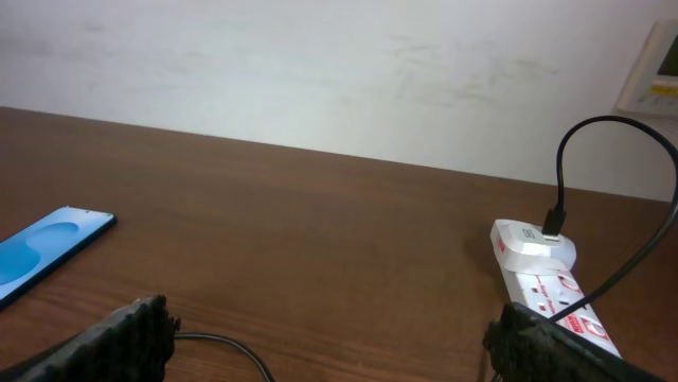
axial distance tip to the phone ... 22 centimetres
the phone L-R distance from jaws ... 30 centimetres to the left
